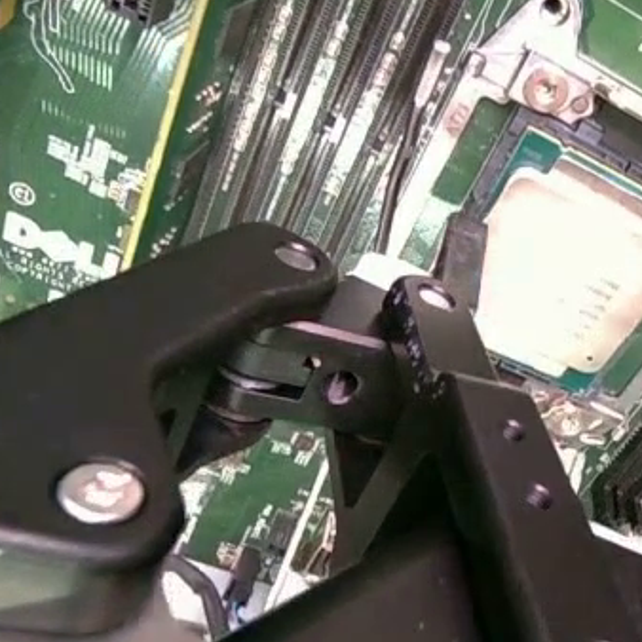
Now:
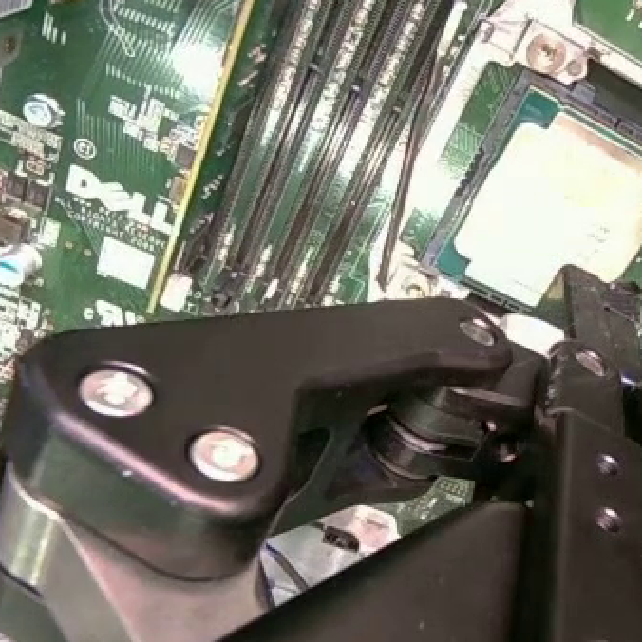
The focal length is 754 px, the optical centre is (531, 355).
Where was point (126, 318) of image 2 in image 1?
hidden
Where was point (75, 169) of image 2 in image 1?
[12, 217]
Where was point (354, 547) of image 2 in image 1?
hidden
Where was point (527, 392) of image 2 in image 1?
moved
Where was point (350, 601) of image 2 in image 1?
on the gripper
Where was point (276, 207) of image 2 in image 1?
hidden
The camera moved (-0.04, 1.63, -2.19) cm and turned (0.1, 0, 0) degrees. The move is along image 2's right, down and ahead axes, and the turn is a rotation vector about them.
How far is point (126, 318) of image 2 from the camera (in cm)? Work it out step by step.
Same point in image 1: hidden, so can't triangulate
Depth: about 21.1 cm
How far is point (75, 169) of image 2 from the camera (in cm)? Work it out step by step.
Same point in image 1: (12, 217)
Lens distortion: too large to triangulate
Depth: about 18.5 cm
